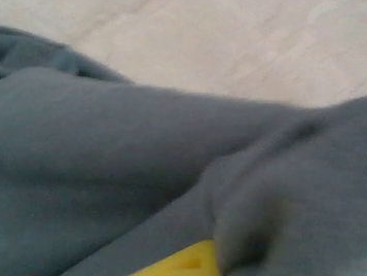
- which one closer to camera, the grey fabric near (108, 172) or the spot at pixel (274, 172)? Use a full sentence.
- Between the grey fabric near (108, 172) and the spot at pixel (274, 172), the one that comes first in depth is the spot at pixel (274, 172).
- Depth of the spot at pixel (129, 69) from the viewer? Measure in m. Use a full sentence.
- The camera sees the spot at pixel (129, 69) at a depth of 0.353 meters.
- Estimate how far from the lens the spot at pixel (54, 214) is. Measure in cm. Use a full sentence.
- From the lens, the spot at pixel (54, 214) is about 14.4 centimeters away.
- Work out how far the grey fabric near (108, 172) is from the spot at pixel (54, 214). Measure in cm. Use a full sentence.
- The grey fabric near (108, 172) and the spot at pixel (54, 214) sit about 3.5 centimeters from each other.
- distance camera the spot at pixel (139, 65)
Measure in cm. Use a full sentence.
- In this image, the depth of the spot at pixel (139, 65) is roughly 35.8 centimeters.
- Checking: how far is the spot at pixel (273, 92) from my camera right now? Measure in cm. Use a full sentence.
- The z-distance from the camera to the spot at pixel (273, 92) is 41.7 centimeters.
